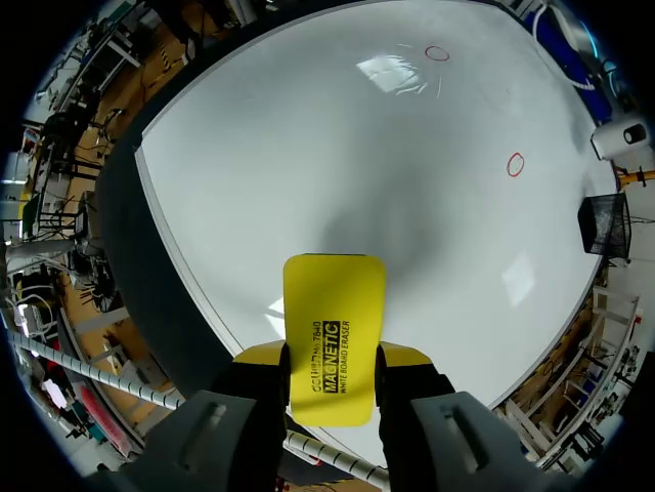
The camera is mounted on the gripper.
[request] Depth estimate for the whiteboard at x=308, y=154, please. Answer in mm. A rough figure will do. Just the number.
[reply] 169
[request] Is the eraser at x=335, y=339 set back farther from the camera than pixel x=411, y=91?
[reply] no
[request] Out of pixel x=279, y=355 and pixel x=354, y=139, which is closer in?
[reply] pixel x=279, y=355
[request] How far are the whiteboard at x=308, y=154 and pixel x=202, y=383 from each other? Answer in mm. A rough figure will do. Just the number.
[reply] 284
